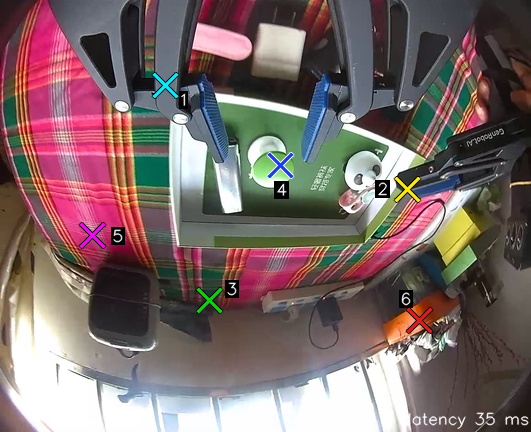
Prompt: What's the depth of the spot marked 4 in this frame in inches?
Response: 6.1 inches

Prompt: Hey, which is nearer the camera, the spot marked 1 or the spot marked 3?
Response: The spot marked 1

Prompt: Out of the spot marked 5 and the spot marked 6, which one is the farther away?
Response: The spot marked 6

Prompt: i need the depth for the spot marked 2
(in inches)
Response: 5.7 inches

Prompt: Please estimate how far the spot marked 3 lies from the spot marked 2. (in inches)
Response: 16.0 inches

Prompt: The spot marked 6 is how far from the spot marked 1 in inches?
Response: 25.3 inches

